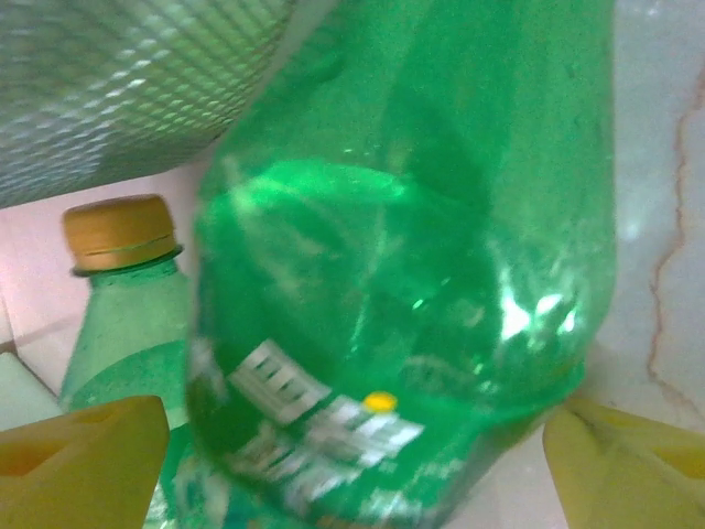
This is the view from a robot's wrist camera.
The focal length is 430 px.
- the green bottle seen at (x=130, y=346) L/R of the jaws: Left
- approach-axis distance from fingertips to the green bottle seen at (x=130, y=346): 3.3 cm
